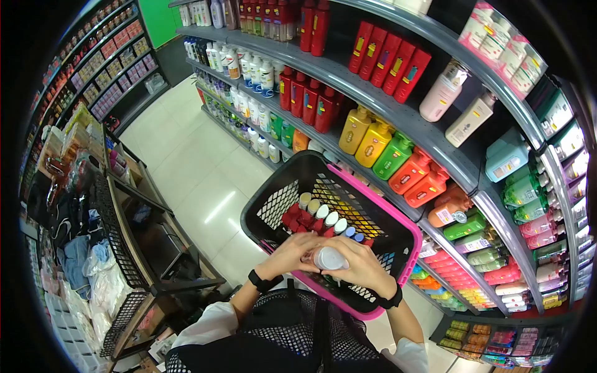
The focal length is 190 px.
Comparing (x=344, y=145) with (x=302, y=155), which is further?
(x=344, y=145)

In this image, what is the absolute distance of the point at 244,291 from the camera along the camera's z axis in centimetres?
37.0

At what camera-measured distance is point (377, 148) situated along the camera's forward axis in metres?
0.656

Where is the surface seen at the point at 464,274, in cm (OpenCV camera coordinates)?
(86.6, 46.0, 73.4)

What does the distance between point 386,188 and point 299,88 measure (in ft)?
1.830

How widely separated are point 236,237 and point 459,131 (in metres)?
1.554

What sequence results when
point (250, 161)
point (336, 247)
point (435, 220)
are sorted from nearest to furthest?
1. point (336, 247)
2. point (435, 220)
3. point (250, 161)

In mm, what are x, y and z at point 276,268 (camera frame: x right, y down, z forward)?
(-79, 174, 411)

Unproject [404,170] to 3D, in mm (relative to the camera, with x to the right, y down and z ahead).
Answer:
(343, -81, 633)

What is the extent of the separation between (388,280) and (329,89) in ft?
2.133

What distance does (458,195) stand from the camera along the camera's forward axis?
56.7 cm

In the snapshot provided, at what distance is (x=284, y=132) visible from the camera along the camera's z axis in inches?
41.82

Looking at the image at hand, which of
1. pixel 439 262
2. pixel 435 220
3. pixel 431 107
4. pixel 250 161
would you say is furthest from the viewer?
pixel 250 161

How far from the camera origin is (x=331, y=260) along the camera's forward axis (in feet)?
1.139

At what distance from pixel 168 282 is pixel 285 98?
1430mm

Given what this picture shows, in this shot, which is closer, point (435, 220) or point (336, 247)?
point (336, 247)

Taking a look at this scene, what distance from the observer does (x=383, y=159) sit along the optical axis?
0.674 metres

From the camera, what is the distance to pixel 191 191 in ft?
5.792

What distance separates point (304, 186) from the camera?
838 mm

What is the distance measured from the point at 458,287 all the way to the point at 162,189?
292.0cm

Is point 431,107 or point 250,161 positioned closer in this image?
point 431,107

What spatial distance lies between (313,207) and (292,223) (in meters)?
0.117

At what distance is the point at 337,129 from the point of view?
32.76 inches
